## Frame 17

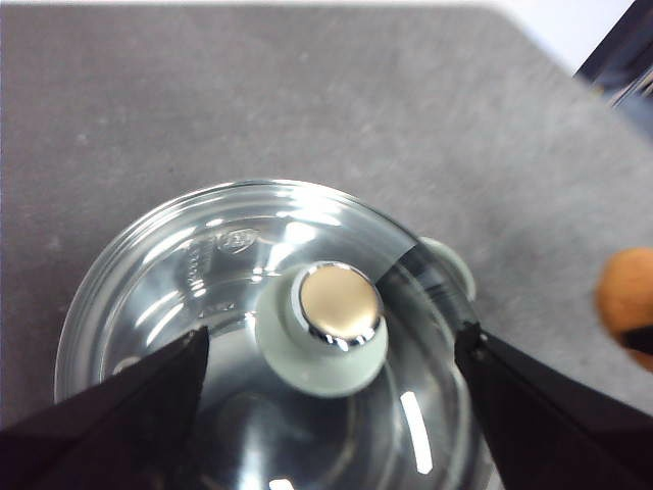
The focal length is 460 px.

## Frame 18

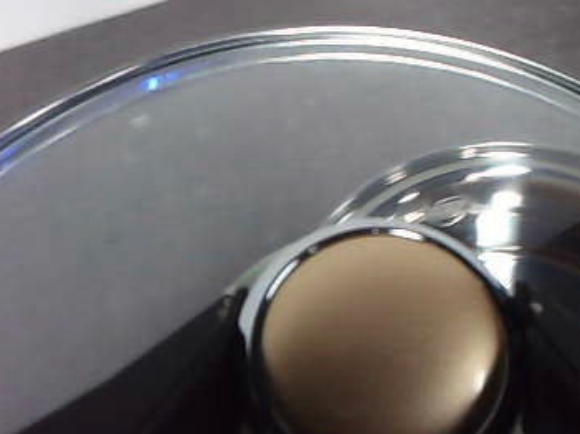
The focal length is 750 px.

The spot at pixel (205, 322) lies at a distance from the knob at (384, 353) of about 3 centimetres.
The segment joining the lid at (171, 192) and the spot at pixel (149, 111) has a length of 2 centimetres.
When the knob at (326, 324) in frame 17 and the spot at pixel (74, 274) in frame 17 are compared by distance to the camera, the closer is the knob at (326, 324) in frame 17.
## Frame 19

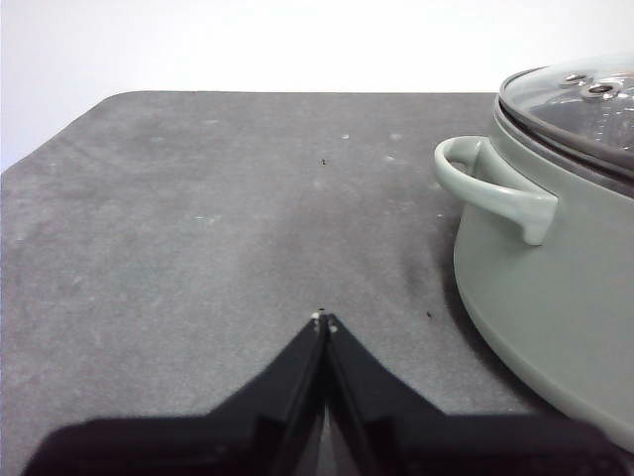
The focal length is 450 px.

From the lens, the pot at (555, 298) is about 21 centimetres away.
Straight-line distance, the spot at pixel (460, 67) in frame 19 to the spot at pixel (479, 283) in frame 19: 58 centimetres.
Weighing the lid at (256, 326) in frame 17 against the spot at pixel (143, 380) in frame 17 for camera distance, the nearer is the spot at pixel (143, 380) in frame 17.
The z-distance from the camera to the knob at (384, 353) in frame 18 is 10 centimetres.
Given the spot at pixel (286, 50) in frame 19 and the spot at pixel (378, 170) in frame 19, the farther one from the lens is the spot at pixel (286, 50) in frame 19.
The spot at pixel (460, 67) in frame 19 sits 73 centimetres from the camera.
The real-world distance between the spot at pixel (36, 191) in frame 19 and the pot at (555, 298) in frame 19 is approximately 46 centimetres.
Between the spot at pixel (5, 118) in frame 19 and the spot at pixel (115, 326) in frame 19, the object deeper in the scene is the spot at pixel (5, 118) in frame 19.
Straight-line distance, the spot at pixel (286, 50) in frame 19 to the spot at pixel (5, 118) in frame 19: 49 centimetres.
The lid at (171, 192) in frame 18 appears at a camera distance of 19 centimetres.
